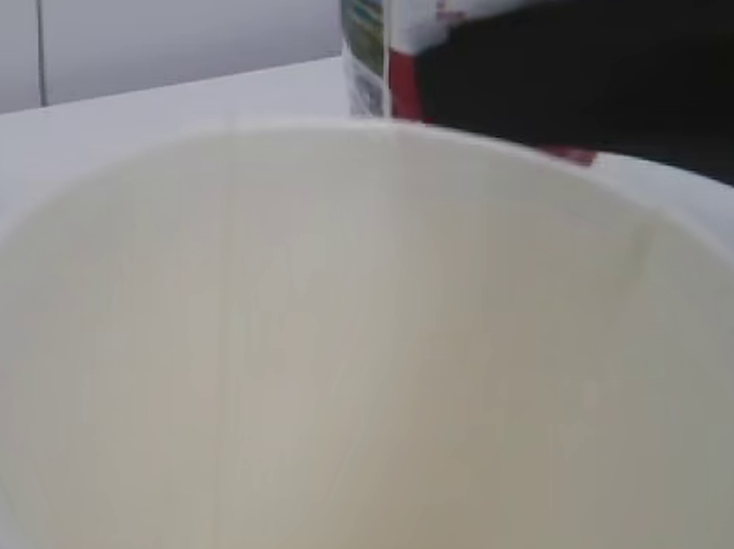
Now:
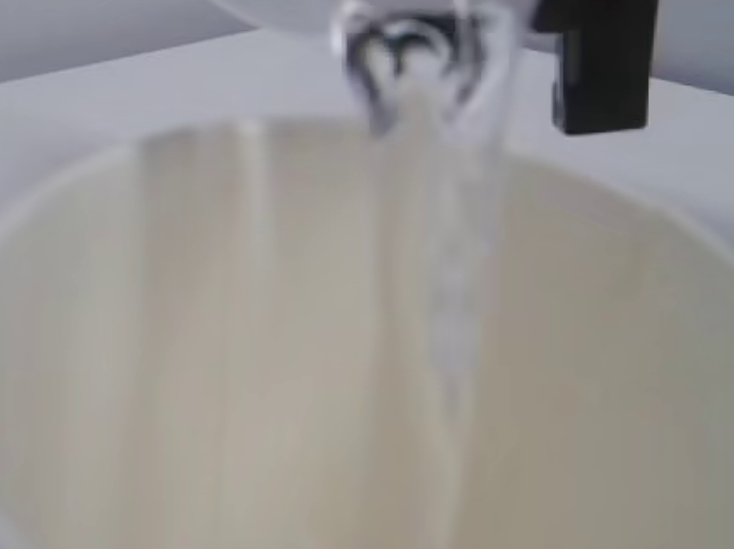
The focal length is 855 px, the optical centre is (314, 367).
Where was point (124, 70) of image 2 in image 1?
[246, 84]
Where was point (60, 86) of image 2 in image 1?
[186, 96]
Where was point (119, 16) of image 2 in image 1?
[243, 31]
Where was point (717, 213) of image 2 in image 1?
out of view
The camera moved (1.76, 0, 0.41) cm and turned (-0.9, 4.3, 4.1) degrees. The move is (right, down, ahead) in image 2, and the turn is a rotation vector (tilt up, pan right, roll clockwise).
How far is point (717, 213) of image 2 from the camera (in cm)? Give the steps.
Same point in image 1: out of view, so can't triangulate
Depth by eye ≈ 36.6 cm
